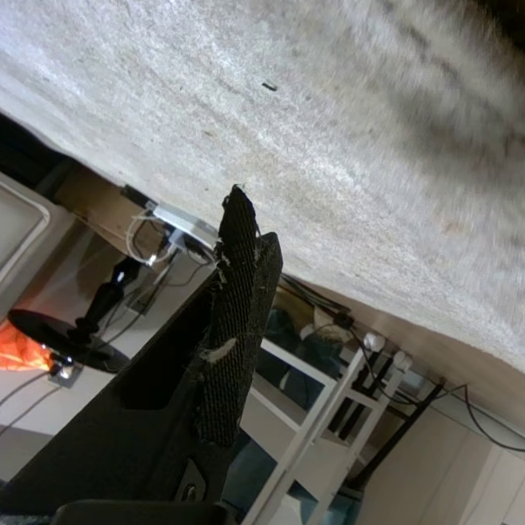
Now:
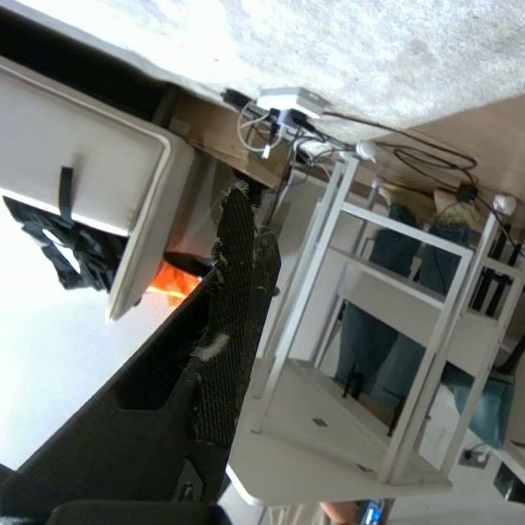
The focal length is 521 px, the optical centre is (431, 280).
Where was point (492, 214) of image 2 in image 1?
[361, 348]
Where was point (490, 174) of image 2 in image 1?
[363, 317]
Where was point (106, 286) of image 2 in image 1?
out of view
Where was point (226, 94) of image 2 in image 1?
[125, 189]
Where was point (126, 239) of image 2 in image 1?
out of view
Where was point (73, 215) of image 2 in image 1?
out of view
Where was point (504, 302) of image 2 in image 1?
[358, 431]
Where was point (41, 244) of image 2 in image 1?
out of view
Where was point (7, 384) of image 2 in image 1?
out of view
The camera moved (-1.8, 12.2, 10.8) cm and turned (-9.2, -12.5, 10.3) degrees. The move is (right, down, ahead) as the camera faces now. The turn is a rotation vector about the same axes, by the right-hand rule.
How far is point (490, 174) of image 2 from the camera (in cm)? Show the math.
Match in image 1: (363, 317)
Lens distortion: small
Corrected for the turn = (363, 317) rotated by (9.2, 12.5, -10.3) degrees = (477, 235)
Parallax in y = 235 - 174 = 61 px
Pixels from centre = 235 - 280 = -45 px
Depth = (focal length * move down - pixels from centre * move ahead) / parallax = (521 * 12.2 - (-45) * 10.8) / 61 = (6356.2 - (-486)) / 61 = 6842.2 / 61 = 112.2 cm
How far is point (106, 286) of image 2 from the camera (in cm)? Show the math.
Match in image 1: out of view, so can't triangulate
Depth by eye: about 151.6 cm
